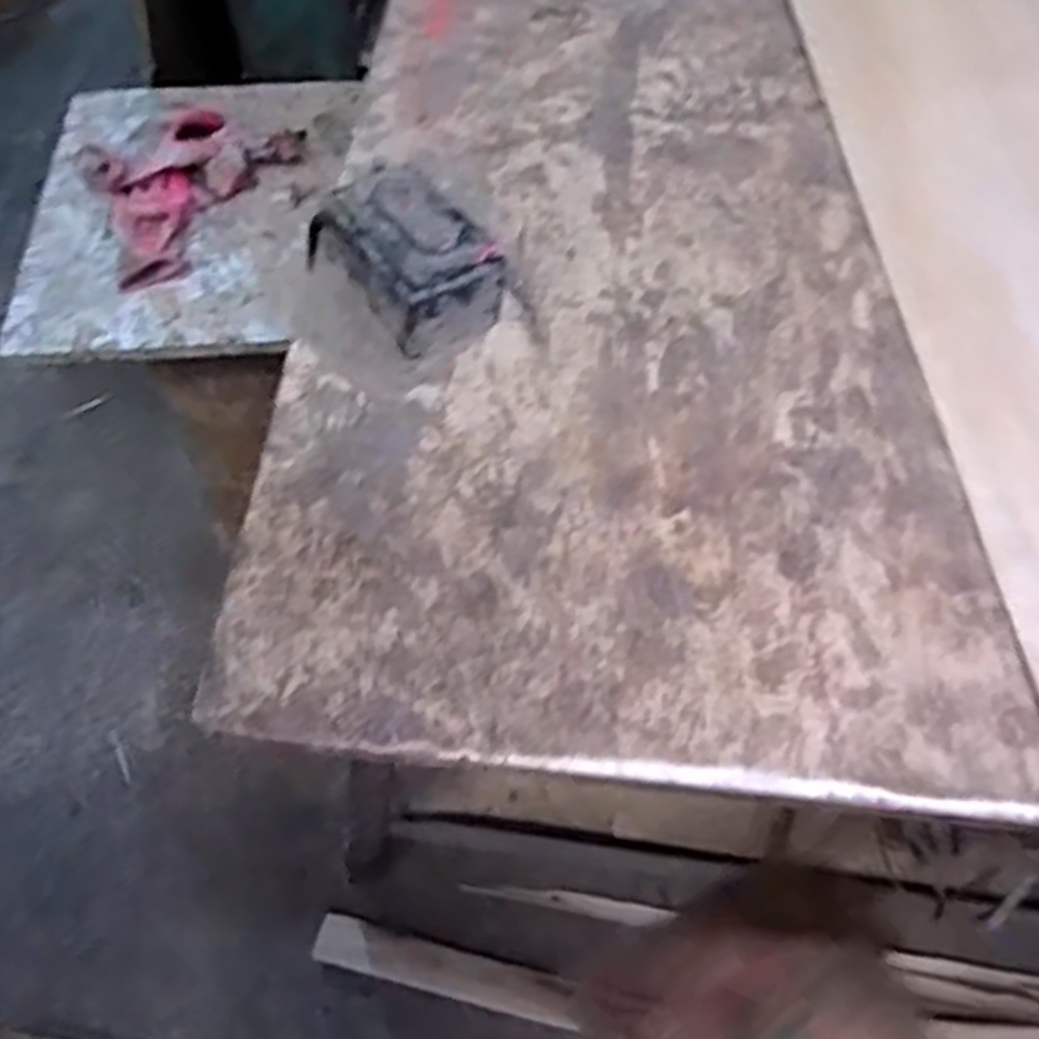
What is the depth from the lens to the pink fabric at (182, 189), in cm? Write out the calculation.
Edges: (110, 215), (305, 139)
Physical span across the view ≈ 24.8 cm
Span in pixels = √((305 − 110)² + (215 − 139)²) = 209 px
Focal length ≈ 980 px
Distance = focal length × physical span ÷ span in pixels = 980 × 24.8 ÷ 209 = 116.3 cm
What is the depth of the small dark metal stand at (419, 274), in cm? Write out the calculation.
Edges: (331, 191), (485, 331)
Physical span across the view ≈ 13.6 cm
Span in pixels = √((485 − 331)² + (331 − 191)²) = 208 px
Distance = focal length × physical span ÷ span in pixels = 980 × 13.6 ÷ 208 = 64.1 cm
